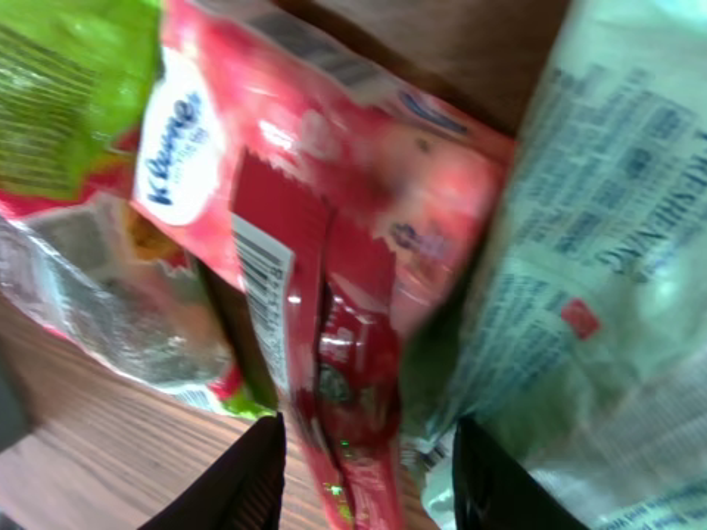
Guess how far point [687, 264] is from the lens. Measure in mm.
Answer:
71 mm
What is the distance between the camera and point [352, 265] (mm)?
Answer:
80 mm
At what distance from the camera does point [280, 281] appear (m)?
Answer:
0.085 m
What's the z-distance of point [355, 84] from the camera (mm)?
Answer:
83 mm
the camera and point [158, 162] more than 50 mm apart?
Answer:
yep
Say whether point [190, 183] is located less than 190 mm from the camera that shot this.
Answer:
yep
